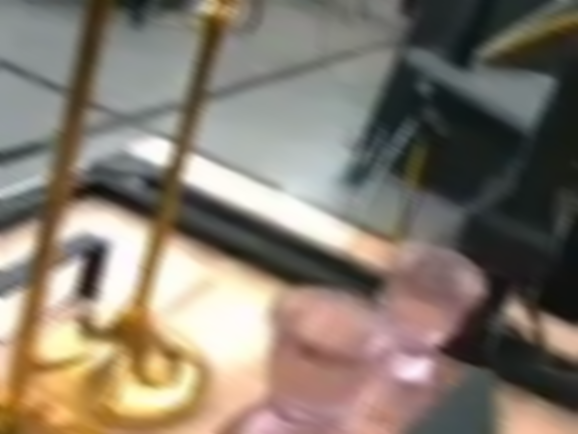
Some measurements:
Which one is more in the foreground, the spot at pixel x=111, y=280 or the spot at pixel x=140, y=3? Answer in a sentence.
Of the spot at pixel x=111, y=280 and the spot at pixel x=140, y=3, the camera is closer to the spot at pixel x=111, y=280.
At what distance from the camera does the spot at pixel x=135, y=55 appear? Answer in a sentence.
The z-distance from the camera to the spot at pixel x=135, y=55 is 2999 millimetres.
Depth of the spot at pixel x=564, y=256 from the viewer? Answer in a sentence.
The distance from the camera to the spot at pixel x=564, y=256 is 927 millimetres.
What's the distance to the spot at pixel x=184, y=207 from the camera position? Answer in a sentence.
The spot at pixel x=184, y=207 sits 746 millimetres from the camera.
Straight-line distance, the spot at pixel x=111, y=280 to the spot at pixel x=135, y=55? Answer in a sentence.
Between the spot at pixel x=111, y=280 and the spot at pixel x=135, y=55, the distance is 2489 millimetres.
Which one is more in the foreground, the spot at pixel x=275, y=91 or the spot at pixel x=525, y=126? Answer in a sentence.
In this photo, of the spot at pixel x=275, y=91 and the spot at pixel x=525, y=126, the one closer to the camera is the spot at pixel x=525, y=126.
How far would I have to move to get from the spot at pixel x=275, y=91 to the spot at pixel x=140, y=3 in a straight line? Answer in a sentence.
The actual distance between the spot at pixel x=275, y=91 and the spot at pixel x=140, y=3 is close to 726 millimetres.
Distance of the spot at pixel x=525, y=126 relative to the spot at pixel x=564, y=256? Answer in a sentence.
From the spot at pixel x=564, y=256 to the spot at pixel x=525, y=126 it is 168 millimetres.
